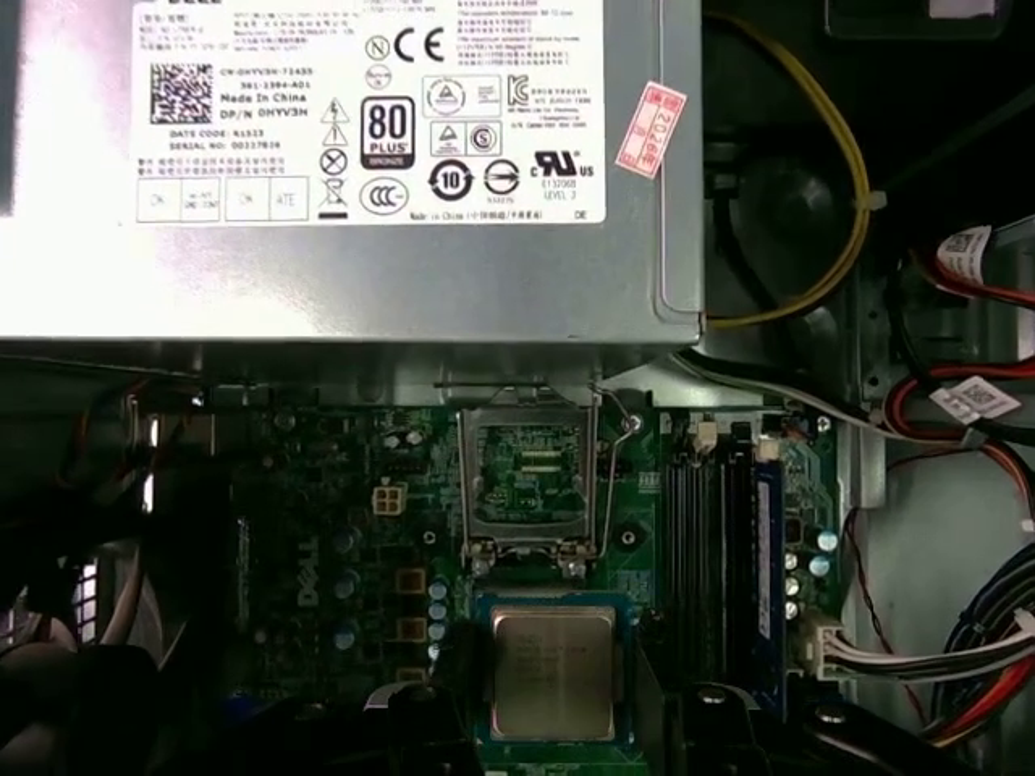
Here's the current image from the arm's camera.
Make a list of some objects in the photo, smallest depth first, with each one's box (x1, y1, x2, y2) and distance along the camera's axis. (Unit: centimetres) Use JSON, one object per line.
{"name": "silver power supply unit", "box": [0, 0, 703, 380], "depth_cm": 10.4}
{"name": "blue RAM stick", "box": [750, 462, 788, 719], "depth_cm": 21.6}
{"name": "white cable connector", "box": [792, 613, 844, 681], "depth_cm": 21.9}
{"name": "metal CPU socket bracket", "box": [458, 406, 598, 577], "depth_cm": 23.7}
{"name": "green computer motherboard", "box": [226, 401, 841, 776], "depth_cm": 24.2}

